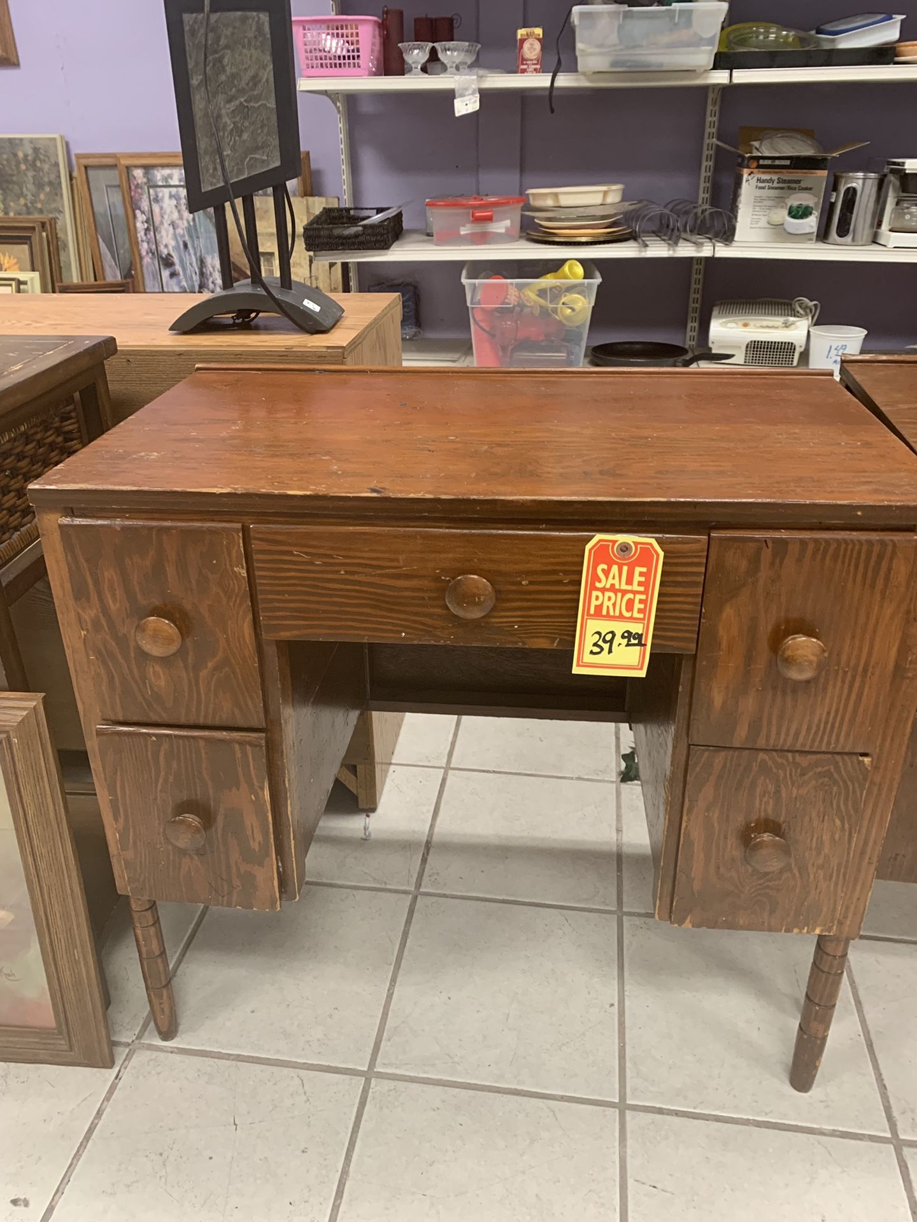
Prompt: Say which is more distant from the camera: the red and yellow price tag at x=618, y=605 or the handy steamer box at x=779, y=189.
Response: The handy steamer box is deeper.

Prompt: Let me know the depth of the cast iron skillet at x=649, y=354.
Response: Somewhere near 3.07 meters.

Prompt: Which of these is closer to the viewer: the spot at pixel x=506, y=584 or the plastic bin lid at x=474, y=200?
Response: That would be the spot at pixel x=506, y=584.

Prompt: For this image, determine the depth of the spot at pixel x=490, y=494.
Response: Estimated at 1.54 meters.

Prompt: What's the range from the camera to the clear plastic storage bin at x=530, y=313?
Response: The camera is 2.84 meters from the clear plastic storage bin at x=530, y=313.

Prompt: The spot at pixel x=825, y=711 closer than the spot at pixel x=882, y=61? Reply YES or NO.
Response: YES

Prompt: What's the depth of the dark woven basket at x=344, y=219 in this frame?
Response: Around 3.02 meters.

